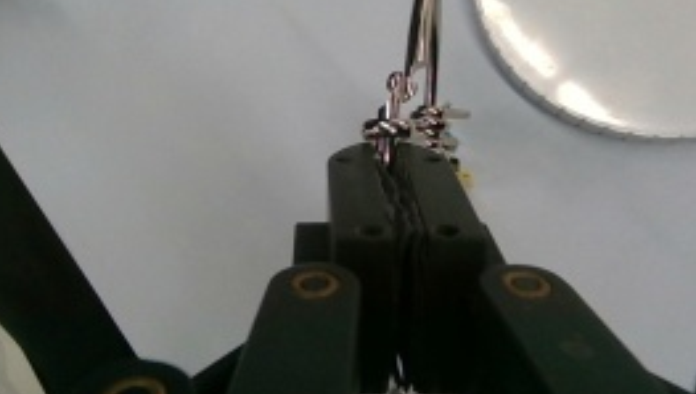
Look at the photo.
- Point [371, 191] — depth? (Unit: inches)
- roughly 3.8 in
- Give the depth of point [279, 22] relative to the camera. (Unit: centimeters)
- roughly 30.4 cm
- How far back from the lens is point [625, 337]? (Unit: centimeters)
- roughly 26.3 cm
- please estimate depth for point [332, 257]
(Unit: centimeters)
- roughly 8.3 cm
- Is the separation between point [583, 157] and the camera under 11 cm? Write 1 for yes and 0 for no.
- 0
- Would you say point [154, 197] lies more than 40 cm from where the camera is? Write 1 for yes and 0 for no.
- 0
